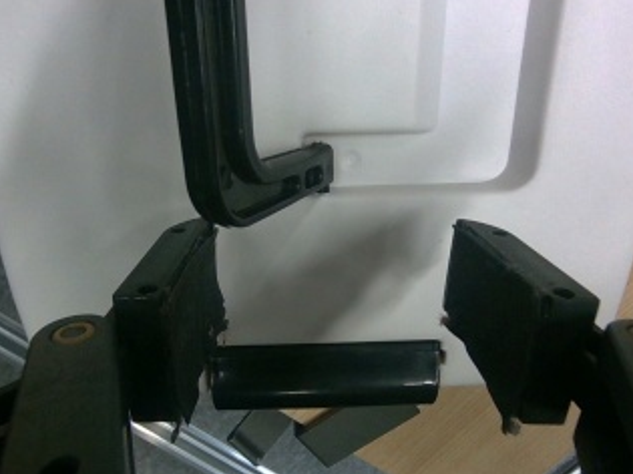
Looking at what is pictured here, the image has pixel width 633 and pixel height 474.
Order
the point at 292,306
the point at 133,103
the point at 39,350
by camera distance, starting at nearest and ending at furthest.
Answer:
the point at 39,350 < the point at 133,103 < the point at 292,306

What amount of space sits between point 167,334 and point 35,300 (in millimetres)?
60

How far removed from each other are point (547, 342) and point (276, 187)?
57 millimetres

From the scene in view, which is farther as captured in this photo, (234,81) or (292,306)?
(292,306)

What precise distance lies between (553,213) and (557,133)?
22 mm

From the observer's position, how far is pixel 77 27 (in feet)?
0.322

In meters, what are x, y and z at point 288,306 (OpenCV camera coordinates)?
(-0.008, 0.020, 0.127)

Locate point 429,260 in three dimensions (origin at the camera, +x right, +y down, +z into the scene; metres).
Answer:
(0.031, 0.007, 0.125)

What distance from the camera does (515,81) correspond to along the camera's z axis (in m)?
0.112

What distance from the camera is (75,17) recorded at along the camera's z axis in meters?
0.097

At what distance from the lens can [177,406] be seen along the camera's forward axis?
2.77 inches

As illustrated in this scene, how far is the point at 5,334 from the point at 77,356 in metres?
0.978

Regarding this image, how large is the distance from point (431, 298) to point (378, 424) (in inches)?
2.62

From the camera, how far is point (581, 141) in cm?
11.4

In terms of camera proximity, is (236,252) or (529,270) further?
(236,252)

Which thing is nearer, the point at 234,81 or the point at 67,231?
the point at 234,81

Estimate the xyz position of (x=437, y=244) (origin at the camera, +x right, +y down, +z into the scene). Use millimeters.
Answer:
(33, 2, 123)

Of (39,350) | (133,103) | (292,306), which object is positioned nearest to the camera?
(39,350)

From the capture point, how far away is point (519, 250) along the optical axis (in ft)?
0.278

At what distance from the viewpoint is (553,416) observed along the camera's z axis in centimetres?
7.6

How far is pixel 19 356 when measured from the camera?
2.765 ft

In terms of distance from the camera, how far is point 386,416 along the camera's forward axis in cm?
16.5

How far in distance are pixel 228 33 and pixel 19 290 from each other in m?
0.092
